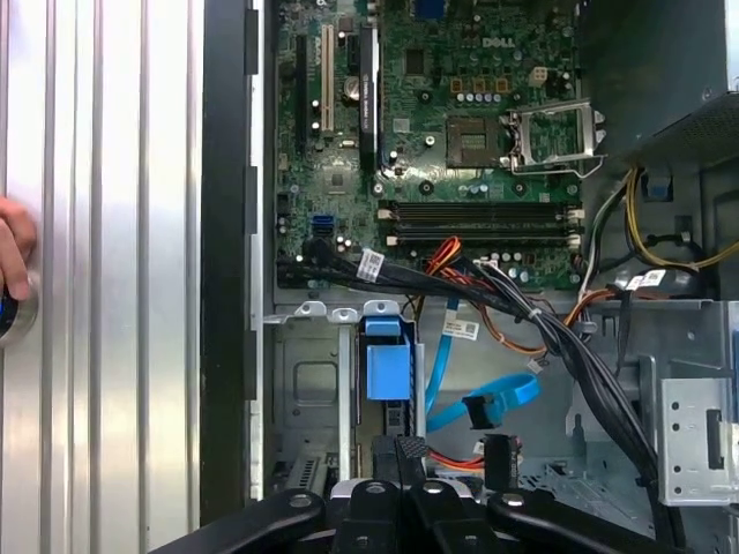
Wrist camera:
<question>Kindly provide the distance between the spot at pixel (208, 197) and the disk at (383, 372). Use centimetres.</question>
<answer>11.4 cm.</answer>
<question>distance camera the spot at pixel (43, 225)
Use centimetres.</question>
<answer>37.8 cm.</answer>
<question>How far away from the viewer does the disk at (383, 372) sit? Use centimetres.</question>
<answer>22.0 cm.</answer>
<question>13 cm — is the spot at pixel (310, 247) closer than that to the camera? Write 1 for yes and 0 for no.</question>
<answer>0</answer>
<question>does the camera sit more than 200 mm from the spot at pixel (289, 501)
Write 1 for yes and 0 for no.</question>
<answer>0</answer>
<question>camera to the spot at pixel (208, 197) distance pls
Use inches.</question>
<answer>8.1 in.</answer>
